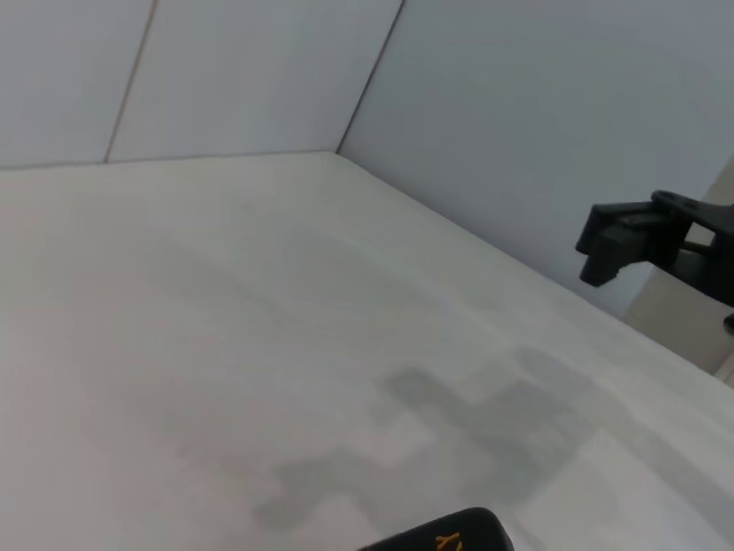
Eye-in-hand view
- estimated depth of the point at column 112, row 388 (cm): 31.9
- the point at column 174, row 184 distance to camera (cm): 55.2
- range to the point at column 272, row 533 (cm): 28.6
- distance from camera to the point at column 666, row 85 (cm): 73.4
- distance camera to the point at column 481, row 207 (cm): 82.6
